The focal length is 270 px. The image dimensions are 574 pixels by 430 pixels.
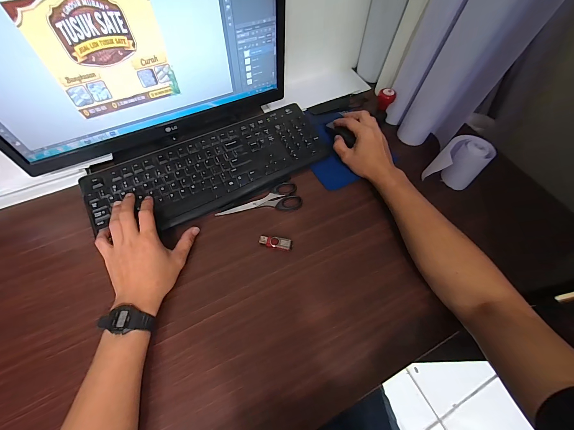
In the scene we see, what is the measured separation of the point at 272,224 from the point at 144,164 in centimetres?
25.8

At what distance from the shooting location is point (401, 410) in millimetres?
1090

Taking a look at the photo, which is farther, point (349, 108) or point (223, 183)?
point (349, 108)

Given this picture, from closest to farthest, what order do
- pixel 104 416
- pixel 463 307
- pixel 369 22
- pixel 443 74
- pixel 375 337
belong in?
1. pixel 104 416
2. pixel 463 307
3. pixel 375 337
4. pixel 443 74
5. pixel 369 22

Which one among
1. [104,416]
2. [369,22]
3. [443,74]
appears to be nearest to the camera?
[104,416]

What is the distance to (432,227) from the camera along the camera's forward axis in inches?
16.37

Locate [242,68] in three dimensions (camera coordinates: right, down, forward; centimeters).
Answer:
(-7.5, -24.3, 43.7)

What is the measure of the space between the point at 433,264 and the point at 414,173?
0.235 m

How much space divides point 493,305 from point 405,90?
427 millimetres

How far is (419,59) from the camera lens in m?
0.501

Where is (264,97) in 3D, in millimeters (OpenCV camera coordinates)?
(-51, -259, 580)

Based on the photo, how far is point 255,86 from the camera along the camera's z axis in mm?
474

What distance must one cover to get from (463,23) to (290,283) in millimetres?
474

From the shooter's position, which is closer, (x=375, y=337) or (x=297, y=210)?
(x=375, y=337)

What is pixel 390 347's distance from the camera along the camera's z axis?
39.8 cm

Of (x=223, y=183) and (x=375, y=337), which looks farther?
(x=223, y=183)

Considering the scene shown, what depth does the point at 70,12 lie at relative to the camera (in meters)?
0.287

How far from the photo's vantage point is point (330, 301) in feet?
1.349

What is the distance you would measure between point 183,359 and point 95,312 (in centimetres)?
16.6

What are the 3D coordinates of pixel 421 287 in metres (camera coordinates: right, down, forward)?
(0.213, 0.114, 0.434)

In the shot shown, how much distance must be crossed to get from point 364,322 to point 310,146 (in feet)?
1.088

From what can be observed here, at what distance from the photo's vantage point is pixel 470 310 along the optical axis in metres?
0.358

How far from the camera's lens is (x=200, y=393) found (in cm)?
34.4
